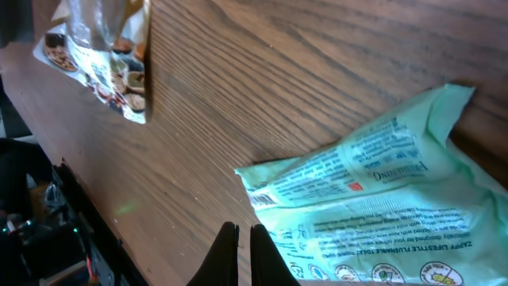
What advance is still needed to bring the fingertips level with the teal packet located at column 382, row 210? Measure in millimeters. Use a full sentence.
Ignoring sideways offset, the teal packet located at column 382, row 210 is ahead of the fingertips along the gripper's axis by 9 millimeters.
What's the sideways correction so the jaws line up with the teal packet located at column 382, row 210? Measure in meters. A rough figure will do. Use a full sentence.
To line the gripper up with the teal packet located at column 382, row 210, it needs to move 0.05 meters to the right.
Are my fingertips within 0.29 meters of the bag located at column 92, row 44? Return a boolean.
True
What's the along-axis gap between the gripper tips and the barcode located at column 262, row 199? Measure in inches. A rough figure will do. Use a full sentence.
Counting only the direction the gripper points, the barcode located at column 262, row 199 is ahead of the jaw tips by 2 inches.
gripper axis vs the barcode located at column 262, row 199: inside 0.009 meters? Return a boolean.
False
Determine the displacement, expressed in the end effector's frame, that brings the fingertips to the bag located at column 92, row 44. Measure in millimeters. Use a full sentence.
The TCP reaches the bag located at column 92, row 44 after a tool-frame translation of 128 millimeters to the left, 57 millimeters up and 144 millimeters forward.
